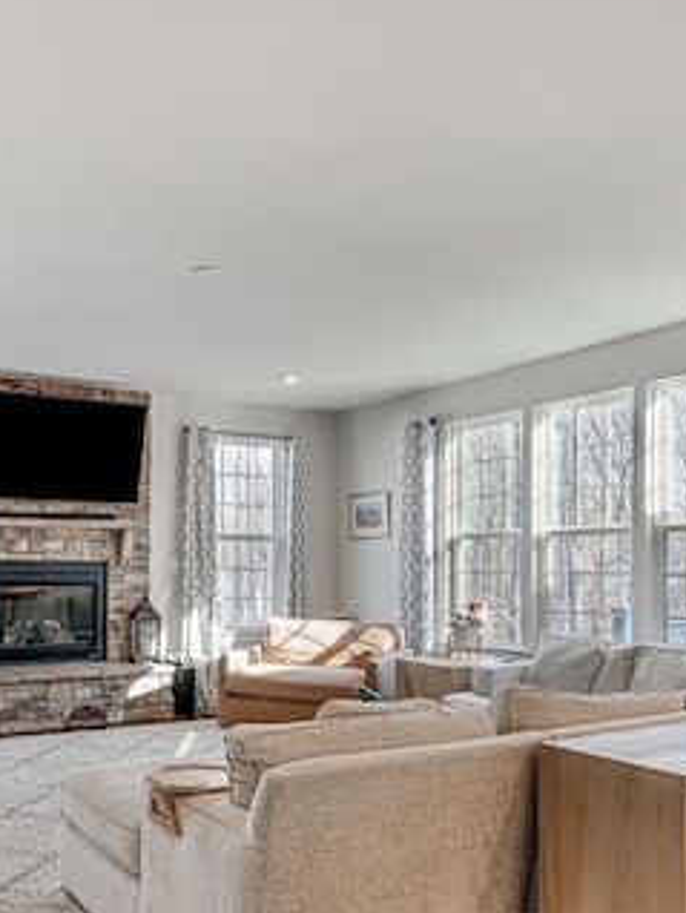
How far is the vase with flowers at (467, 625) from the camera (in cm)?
618.6
